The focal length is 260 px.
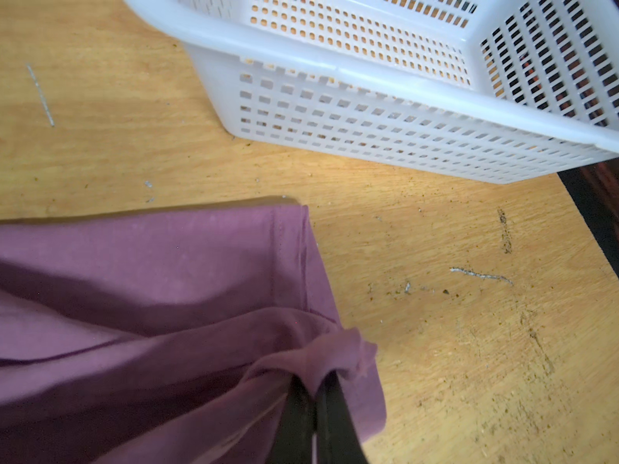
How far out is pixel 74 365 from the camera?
0.121m

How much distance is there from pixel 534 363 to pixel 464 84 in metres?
0.275

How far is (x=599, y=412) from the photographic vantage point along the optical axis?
219mm

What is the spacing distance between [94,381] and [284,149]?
18.1 cm

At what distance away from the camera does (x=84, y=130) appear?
0.172m

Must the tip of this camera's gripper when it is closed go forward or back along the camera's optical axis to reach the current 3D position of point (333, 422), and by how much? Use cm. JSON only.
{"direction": "back", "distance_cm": 2.9}

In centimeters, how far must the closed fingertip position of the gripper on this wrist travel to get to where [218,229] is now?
9.5

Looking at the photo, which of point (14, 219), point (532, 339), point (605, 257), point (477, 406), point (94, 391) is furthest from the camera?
point (605, 257)

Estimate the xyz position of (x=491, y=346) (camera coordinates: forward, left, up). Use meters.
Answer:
(0.210, -0.144, -0.084)

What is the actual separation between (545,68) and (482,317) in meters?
0.234

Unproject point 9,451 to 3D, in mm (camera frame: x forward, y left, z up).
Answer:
(111, 132, -90)

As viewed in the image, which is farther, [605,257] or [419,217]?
[605,257]

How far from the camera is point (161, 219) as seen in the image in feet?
0.506

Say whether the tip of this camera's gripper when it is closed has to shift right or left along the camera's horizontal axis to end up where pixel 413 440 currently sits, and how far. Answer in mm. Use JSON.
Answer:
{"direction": "right", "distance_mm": 69}

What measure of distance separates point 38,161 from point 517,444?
14.51 inches

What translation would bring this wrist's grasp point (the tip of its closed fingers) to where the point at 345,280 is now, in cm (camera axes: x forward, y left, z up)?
(9.7, -2.8, 1.7)

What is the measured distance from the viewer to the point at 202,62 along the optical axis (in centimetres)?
12.5

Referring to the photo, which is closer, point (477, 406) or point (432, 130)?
point (432, 130)

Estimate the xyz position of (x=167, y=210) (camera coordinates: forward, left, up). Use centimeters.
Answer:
(17.1, 9.5, 1.3)

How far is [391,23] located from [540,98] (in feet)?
0.570

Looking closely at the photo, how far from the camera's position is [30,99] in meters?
0.169

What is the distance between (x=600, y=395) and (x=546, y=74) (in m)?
0.274

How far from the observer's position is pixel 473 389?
194 millimetres

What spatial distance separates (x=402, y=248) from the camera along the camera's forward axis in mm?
216

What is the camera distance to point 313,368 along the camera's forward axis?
0.081 metres

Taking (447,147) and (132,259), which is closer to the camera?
(132,259)

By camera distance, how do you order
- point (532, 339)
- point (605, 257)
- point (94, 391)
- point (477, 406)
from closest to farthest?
point (94, 391)
point (477, 406)
point (532, 339)
point (605, 257)
